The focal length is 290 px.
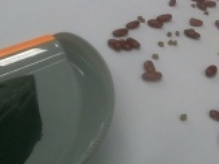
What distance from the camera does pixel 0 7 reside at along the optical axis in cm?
30.7

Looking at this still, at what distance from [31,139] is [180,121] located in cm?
14.0

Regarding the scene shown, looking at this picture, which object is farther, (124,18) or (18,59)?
(124,18)

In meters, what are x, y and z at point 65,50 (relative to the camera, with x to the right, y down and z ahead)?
(-0.036, -0.026, 0.245)

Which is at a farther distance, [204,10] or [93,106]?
[204,10]

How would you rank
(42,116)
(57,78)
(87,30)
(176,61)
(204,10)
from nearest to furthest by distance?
(42,116), (57,78), (176,61), (87,30), (204,10)

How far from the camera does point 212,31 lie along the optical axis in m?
0.292

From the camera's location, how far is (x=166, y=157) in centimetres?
18.3

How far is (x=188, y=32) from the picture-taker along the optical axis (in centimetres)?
28.0

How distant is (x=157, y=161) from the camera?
181 millimetres

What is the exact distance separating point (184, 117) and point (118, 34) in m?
0.110

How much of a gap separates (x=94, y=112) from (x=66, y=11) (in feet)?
0.477

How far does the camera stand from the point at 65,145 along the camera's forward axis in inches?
7.40

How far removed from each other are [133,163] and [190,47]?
5.35 inches

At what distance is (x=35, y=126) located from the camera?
0.288ft

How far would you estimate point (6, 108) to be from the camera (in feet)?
0.247

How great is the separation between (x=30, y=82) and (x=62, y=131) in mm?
113

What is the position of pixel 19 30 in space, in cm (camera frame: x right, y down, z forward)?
(-8.2, -4.8, 27.9)

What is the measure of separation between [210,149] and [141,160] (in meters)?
0.047

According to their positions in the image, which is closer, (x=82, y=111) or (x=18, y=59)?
(x=82, y=111)

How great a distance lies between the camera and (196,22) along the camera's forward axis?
29.8 centimetres

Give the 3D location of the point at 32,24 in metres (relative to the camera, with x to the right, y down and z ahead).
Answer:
(-0.072, -0.055, 0.286)

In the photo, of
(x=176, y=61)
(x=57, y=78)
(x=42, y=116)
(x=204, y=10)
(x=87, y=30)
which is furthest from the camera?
(x=204, y=10)
